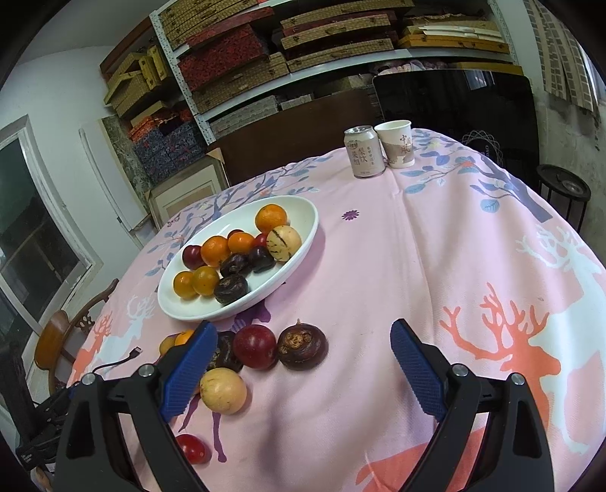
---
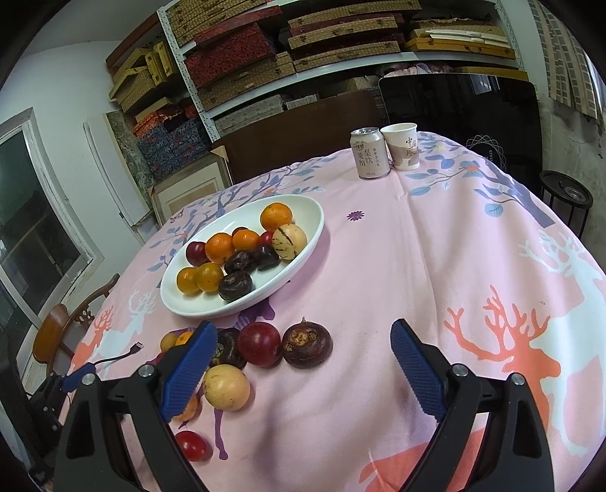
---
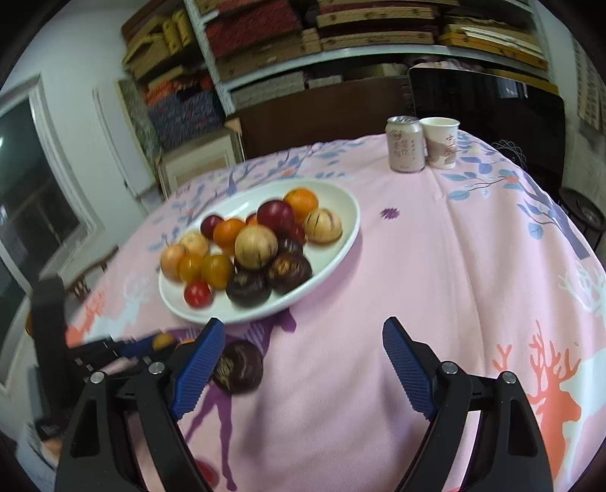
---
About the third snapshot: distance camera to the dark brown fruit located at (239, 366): 0.159 metres
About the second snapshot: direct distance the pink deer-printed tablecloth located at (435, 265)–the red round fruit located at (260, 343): 0.181 metres
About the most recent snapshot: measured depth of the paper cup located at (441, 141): 0.299 metres
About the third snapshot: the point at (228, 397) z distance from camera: 0.160 metres
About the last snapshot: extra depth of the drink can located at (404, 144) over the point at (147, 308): 0.049 metres
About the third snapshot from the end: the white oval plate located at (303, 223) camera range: 0.316 metres
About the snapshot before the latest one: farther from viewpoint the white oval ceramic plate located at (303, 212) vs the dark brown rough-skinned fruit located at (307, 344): The white oval ceramic plate
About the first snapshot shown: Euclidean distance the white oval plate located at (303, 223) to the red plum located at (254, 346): 0.188 metres
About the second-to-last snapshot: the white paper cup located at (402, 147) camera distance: 0.363 metres
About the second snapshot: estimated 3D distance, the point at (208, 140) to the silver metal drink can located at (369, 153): 1.193 metres
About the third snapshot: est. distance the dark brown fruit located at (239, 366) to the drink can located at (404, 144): 0.373 metres
